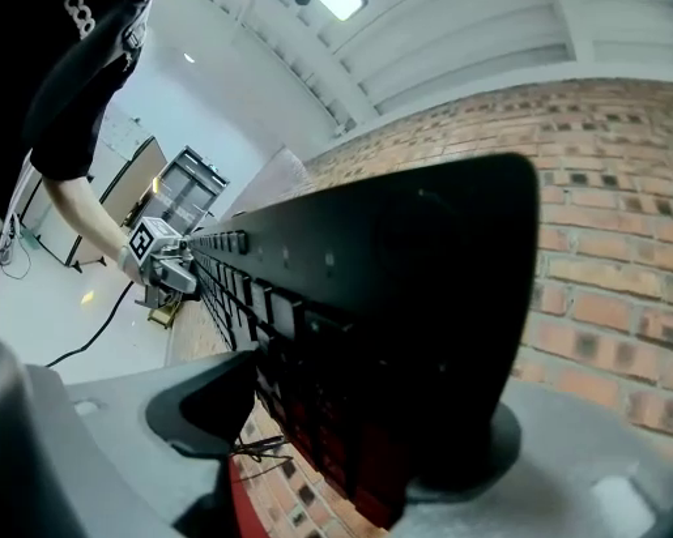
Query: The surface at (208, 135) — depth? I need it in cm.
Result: About 399.7cm.
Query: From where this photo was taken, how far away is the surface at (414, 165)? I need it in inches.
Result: Roughly 26.8in from the viewpoint.
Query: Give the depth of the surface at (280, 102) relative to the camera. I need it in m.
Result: Around 1.503m.
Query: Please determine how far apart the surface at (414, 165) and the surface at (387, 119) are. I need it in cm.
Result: Close to 82.4cm.
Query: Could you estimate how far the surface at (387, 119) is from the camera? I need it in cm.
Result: It's about 117.2cm away.
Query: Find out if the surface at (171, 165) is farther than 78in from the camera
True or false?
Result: true
